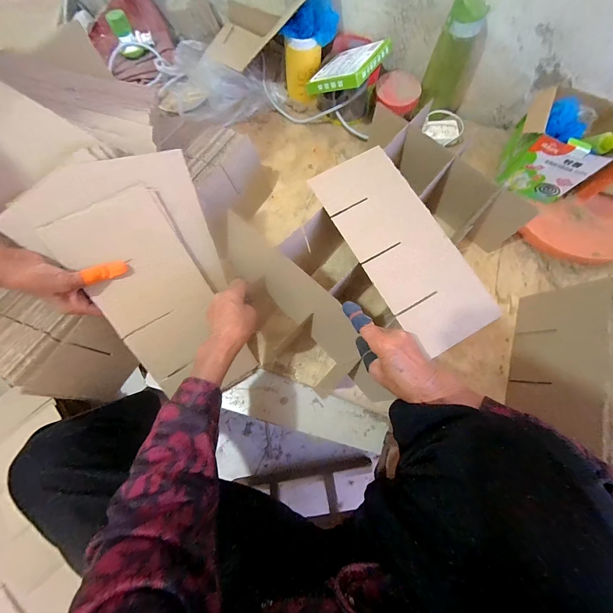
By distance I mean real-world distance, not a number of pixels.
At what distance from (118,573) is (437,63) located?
0.956m

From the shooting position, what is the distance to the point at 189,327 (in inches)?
19.74

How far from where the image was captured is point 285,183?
0.700 meters

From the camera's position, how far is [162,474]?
0.965ft

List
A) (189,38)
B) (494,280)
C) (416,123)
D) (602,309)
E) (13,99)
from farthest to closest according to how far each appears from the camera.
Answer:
(189,38), (494,280), (416,123), (602,309), (13,99)

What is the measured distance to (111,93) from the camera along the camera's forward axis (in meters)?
0.452

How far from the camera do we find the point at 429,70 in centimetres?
65.4

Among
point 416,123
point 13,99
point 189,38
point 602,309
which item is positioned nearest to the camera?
point 13,99

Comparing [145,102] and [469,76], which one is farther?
[469,76]

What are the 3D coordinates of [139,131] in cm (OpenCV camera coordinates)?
(-26.3, -27.5, 44.8)

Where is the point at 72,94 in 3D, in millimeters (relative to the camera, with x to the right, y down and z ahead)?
(-342, -311, 418)

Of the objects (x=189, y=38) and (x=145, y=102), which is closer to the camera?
(x=145, y=102)

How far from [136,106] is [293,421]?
0.617 m

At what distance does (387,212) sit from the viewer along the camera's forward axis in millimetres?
486

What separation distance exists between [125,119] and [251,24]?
55.3 centimetres

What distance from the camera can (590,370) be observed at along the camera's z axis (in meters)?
0.434

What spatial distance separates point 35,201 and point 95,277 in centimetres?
11.8

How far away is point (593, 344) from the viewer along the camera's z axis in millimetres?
443

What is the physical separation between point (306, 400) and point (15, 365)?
18.95 inches

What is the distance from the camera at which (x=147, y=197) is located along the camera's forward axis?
0.417m

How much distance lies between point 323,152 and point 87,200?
0.537 m

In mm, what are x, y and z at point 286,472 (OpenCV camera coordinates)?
(-51, 429, 739)

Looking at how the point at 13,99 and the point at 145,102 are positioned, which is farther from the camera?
the point at 145,102
